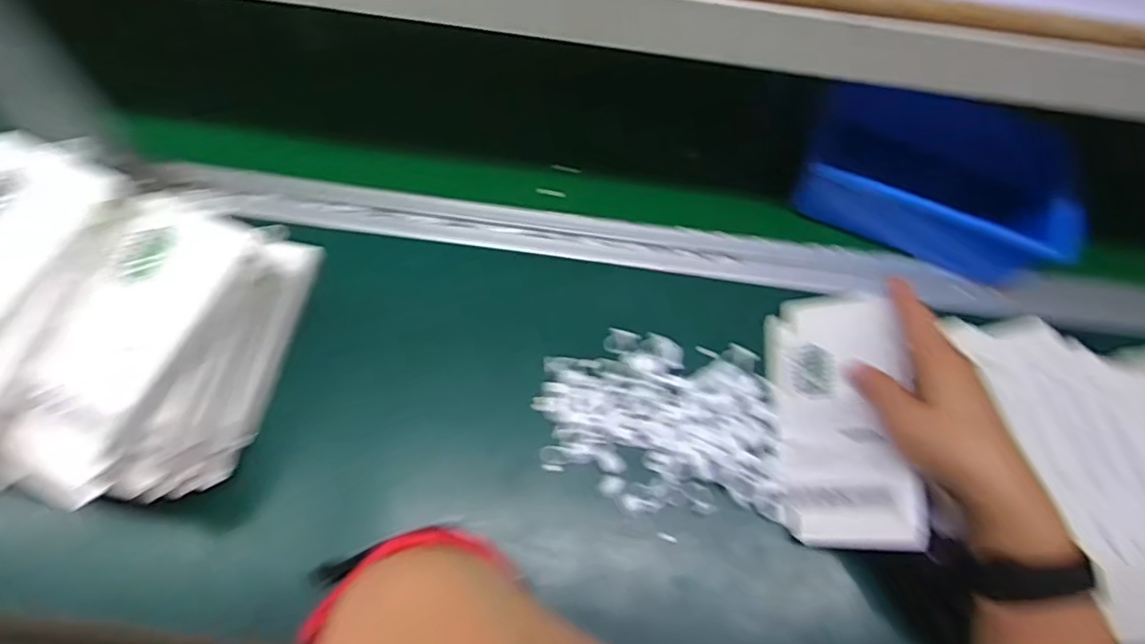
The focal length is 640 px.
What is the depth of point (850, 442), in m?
0.43
